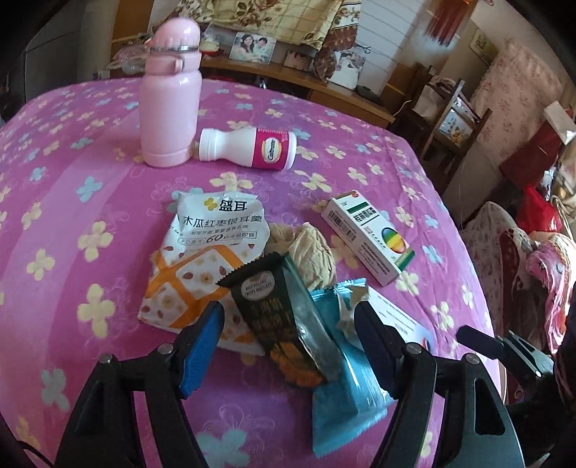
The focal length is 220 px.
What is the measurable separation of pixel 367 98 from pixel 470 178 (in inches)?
36.45

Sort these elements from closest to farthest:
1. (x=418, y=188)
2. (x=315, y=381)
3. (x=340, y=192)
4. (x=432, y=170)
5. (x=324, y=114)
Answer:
(x=315, y=381) < (x=340, y=192) < (x=418, y=188) < (x=324, y=114) < (x=432, y=170)

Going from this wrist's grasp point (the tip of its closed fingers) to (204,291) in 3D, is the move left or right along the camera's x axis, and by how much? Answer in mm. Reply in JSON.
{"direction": "left", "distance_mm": 51}

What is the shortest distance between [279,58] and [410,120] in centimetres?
96.5

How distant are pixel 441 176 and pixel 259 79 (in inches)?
51.60

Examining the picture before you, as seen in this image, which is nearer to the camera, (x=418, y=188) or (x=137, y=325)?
(x=137, y=325)

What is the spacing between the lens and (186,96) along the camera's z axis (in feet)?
0.528

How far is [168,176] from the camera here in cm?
20.8

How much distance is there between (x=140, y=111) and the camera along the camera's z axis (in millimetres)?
158

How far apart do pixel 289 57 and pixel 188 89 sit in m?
1.405

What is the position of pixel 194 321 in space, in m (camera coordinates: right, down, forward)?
(-0.058, 0.046, 0.124)

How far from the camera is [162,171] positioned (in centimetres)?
20.9

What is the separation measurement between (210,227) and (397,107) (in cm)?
173.1

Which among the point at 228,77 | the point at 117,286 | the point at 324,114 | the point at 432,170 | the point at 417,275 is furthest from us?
the point at 432,170

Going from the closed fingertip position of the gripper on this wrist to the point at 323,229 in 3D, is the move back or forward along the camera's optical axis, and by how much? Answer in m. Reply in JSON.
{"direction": "forward", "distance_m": 0.098}

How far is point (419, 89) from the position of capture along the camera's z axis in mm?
1030

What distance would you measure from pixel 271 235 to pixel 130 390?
0.131 metres

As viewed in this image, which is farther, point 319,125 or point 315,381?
point 319,125

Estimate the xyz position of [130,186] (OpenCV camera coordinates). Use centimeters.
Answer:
(-16.6, -6.5, 18.5)

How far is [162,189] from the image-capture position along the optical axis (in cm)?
19.6

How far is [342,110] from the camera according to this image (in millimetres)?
1098

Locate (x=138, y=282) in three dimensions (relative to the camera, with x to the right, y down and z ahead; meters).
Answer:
(-0.113, 0.027, 0.139)

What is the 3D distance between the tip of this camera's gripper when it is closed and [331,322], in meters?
0.031

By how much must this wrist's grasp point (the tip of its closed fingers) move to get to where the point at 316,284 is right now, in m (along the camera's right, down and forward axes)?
(0.020, -0.010, 0.018)

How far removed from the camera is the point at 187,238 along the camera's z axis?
157 mm

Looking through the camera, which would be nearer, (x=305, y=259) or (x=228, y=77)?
(x=305, y=259)

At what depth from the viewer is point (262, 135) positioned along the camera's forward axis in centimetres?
21.9
